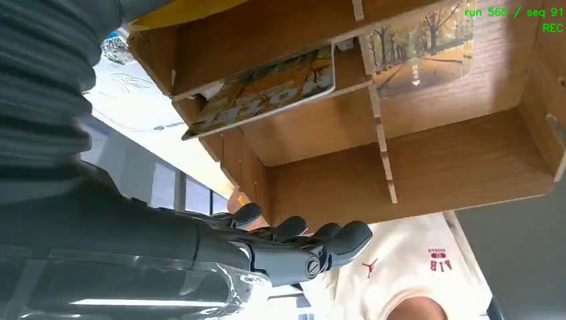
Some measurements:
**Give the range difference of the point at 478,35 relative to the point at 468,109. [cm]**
-4.7

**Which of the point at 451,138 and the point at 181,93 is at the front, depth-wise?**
point at 181,93

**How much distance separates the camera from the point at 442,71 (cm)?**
20.0

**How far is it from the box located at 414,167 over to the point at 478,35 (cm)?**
10.3

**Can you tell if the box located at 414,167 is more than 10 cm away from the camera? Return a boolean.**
True

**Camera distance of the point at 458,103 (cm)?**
22.4

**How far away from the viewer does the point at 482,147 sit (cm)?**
22.5

